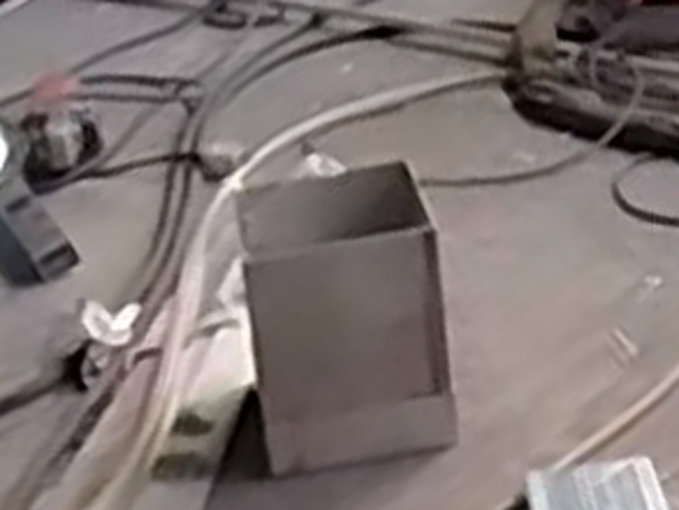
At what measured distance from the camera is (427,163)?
204.6cm

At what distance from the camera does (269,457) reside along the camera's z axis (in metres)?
1.38

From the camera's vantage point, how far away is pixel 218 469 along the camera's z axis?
139.4 centimetres

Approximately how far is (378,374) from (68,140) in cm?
75.0

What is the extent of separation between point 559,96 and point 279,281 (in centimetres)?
84.6

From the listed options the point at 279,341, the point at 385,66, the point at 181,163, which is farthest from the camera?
the point at 385,66

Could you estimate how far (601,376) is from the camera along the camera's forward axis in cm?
146.8

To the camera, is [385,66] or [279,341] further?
[385,66]

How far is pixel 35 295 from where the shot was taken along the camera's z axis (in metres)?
1.71

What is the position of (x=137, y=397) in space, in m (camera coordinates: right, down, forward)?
(-0.172, 0.123, 1.514)

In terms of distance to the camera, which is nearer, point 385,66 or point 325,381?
point 325,381

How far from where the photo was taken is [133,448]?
4.665ft

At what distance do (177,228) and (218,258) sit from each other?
11.7cm

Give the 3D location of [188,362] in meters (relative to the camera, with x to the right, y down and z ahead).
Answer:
(-0.132, 0.096, 1.549)

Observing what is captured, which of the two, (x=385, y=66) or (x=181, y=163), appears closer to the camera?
(x=181, y=163)

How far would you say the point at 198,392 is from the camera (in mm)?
1494

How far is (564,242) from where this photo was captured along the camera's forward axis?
1683mm

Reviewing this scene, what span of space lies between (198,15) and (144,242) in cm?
82.1

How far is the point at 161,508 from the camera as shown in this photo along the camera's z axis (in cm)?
135.2

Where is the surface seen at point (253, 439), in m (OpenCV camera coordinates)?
(-0.067, 0.150, 1.403)

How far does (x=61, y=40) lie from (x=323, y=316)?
1238mm

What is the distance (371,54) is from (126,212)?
52.5 centimetres

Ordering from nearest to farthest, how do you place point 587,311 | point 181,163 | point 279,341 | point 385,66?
point 279,341, point 587,311, point 181,163, point 385,66
